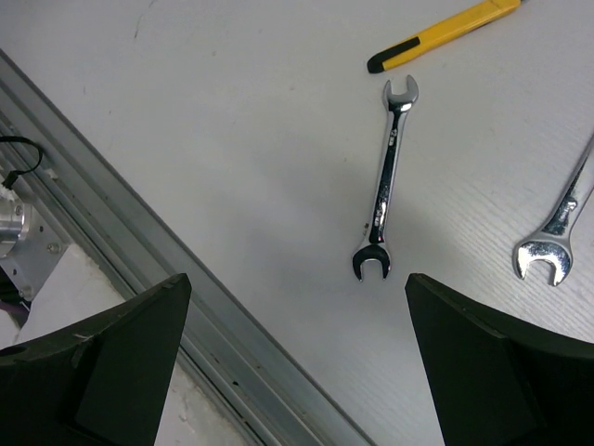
Q: Determine the axial distance between the fingertips and the yellow-black utility knife at (481, 14).
A: 0.188 meters.
Q: The distance from the gripper fingertips to the small silver wrench at (548, 245) is what?
A: 0.178 meters.
Q: Does the yellow-black utility knife at (481, 14) appear on the left or right relative to the tool tip?
A: Right.
